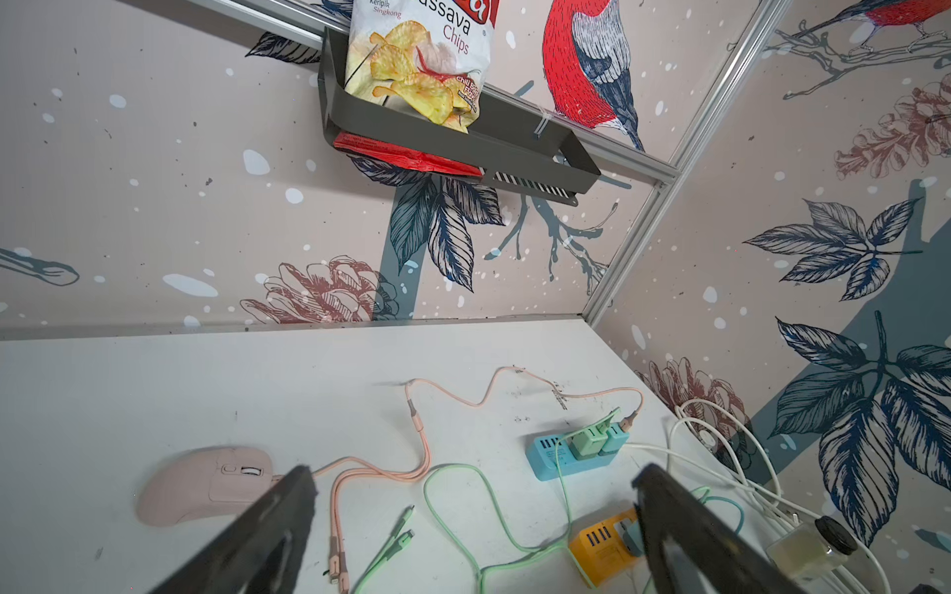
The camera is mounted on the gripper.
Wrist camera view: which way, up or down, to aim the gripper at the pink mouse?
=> down
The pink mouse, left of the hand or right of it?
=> left
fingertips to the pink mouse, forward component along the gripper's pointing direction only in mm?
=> 151 mm
